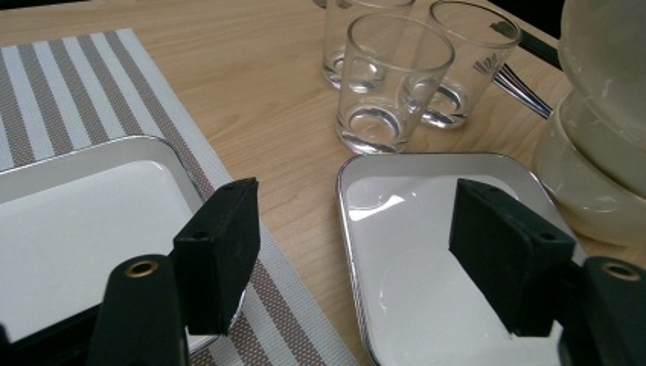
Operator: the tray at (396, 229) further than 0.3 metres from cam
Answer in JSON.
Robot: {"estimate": false}
